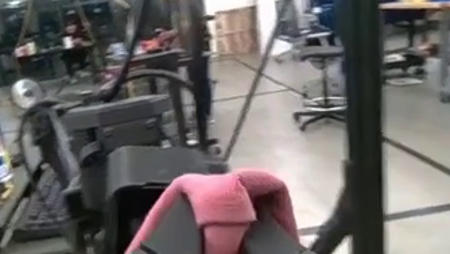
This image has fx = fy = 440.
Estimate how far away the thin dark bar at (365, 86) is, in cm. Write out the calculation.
True size: about 4.0 cm
Edge pixels: (347, 87), (382, 86)
Apparent size = sqrt((382 - 347)^2 + (87 - 86)^2) = 35 px
Depth = focal length * true size / apparent size = 440 * 4.0 / 35 = 50.3 cm
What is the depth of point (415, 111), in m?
4.48
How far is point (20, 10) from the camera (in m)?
5.57
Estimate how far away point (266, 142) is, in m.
4.39
